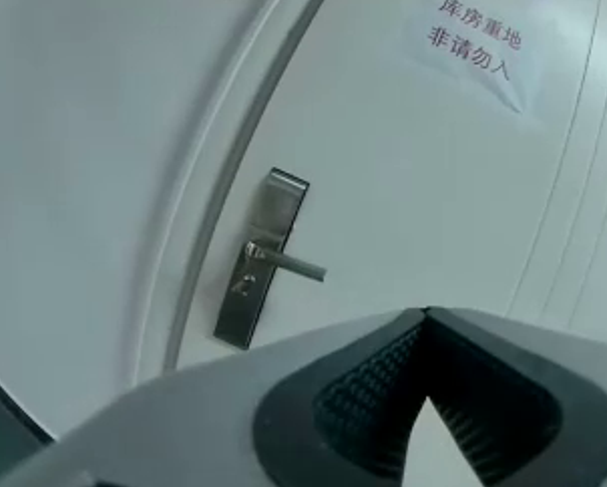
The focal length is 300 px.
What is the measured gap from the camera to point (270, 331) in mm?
596

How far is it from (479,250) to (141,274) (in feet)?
2.18

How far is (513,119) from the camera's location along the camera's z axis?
0.43 metres

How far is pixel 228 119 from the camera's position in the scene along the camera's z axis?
0.56 m

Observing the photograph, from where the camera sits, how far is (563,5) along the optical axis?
35.0 centimetres

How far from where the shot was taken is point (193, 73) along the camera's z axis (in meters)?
0.57

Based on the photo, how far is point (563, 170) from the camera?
1.417 feet

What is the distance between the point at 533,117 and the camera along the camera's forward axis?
16.75 inches

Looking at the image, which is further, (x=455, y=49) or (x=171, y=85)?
(x=171, y=85)

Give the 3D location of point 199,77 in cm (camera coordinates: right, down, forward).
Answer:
(-22.4, -31.3, 56.6)

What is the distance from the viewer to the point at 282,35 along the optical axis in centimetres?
50.7

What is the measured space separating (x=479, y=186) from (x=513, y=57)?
27.5cm

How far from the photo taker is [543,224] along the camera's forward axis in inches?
18.17

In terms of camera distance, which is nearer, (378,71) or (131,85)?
(378,71)

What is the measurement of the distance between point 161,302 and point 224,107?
1.310 feet

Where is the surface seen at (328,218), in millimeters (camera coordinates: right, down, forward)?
(43, -43, 539)

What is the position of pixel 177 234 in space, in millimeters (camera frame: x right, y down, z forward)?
(-242, -11, 613)

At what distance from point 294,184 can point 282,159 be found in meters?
0.05

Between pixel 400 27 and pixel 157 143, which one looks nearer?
pixel 400 27

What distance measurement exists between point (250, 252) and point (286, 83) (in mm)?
306

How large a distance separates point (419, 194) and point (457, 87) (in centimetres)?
21.4
